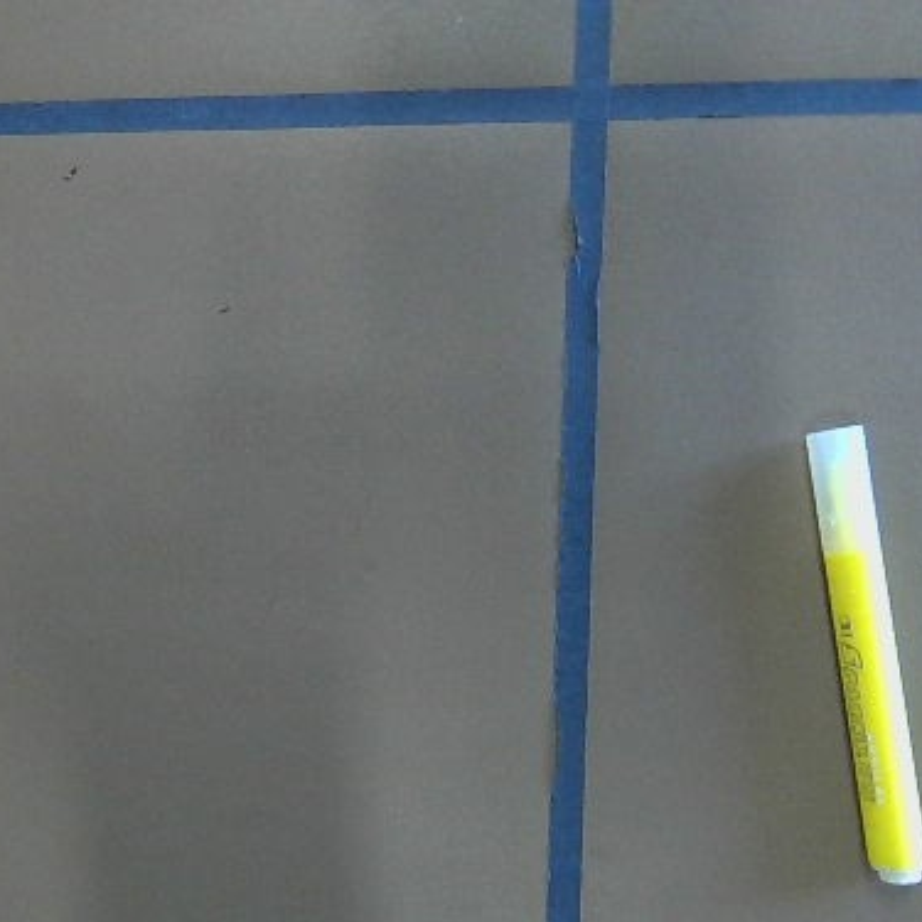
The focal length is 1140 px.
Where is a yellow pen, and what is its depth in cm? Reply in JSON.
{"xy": [842, 465], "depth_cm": 32.7}
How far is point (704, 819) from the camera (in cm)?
34.3
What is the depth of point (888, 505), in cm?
33.2
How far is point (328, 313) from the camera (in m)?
0.35
